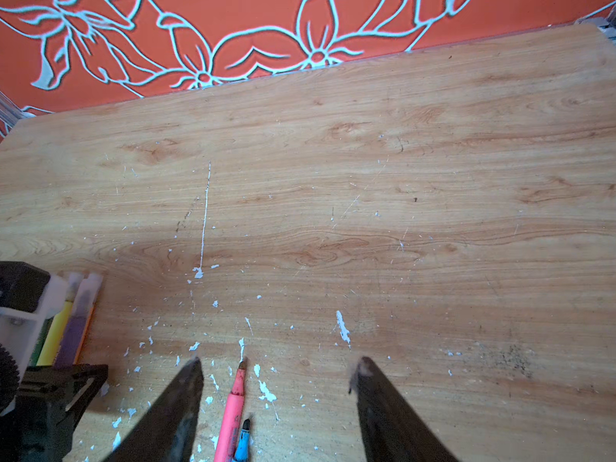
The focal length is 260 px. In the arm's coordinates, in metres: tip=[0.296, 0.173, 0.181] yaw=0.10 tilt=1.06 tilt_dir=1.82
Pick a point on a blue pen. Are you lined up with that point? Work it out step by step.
Blue pen: at (242, 440)
Going straight down, the gripper lands at: (323, 389)
Offset right in the picture ~ -0.069 m
Offset up in the picture ~ -0.033 m
Picture right, in the arm's axes = (cos(yaw), sin(yaw)) = (cos(0.10), sin(0.10)) = (0.995, 0.100)
Picture up, in the arm's axes = (-sin(yaw), cos(yaw)) = (-0.100, 0.995)
Move = offset right * picture right + offset up * picture up = -0.069 * (0.995, 0.100) + (-0.033) * (-0.100, 0.995) = (-0.065, -0.040) m
New position = tip + move = (0.296, 0.173) + (-0.065, -0.040) = (0.231, 0.133) m
Length of the move = sqrt((-0.065)**2 + (-0.040)**2) = 0.076 m
Lined up (within 0.02 m)? 0.076 >= 0.02, so no
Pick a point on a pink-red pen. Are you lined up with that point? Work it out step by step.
Pink-red pen: at (232, 403)
Going straight down, the gripper lands at: (323, 389)
Offset right in the picture ~ -0.079 m
Offset up in the picture ~ -0.009 m
Picture right, in the arm's axes = (cos(yaw), sin(yaw)) = (cos(0.10), sin(0.10)) = (0.995, 0.100)
Picture up, in the arm's axes = (-sin(yaw), cos(yaw)) = (-0.100, 0.995)
Move = offset right * picture right + offset up * picture up = -0.079 * (0.995, 0.100) + (-0.009) * (-0.100, 0.995) = (-0.078, -0.017) m
New position = tip + move = (0.296, 0.173) + (-0.078, -0.017) = (0.218, 0.156) m
Length of the move = sqrt((-0.078)**2 + (-0.017)**2) = 0.080 m
Lined up (within 0.02 m)? 0.080 >= 0.02, so no
